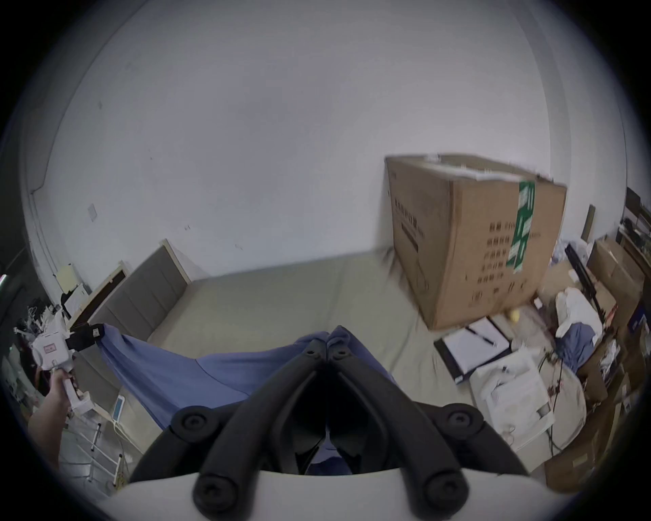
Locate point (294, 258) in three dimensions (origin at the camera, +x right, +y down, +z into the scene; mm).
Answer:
(-186, -14, 1169)

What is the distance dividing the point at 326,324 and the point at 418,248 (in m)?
0.44

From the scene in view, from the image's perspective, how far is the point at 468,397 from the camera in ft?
1.15

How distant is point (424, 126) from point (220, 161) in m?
1.08

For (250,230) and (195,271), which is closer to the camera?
(250,230)

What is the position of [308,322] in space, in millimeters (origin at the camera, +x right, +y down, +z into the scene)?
(-69, 243, 740)

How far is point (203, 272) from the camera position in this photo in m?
1.25

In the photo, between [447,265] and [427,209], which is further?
[427,209]

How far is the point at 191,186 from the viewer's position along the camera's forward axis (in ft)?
3.00

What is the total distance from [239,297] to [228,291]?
0.12m

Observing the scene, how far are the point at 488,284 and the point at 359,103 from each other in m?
0.91

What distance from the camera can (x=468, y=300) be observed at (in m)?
0.50

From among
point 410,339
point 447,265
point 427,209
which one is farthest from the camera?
point 410,339

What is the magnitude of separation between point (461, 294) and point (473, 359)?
211mm

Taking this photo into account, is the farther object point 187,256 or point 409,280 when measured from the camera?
point 187,256

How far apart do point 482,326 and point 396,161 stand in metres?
0.72

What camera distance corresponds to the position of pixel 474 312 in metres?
0.52

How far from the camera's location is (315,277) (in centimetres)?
98.6

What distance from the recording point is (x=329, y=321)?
725mm

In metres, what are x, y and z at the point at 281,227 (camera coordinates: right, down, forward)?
(-0.247, -0.189, 1.062)

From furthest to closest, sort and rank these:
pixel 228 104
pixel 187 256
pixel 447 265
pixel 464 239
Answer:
pixel 187 256 > pixel 228 104 > pixel 447 265 > pixel 464 239

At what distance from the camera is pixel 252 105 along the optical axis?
699 mm

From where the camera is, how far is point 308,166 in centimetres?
87.8
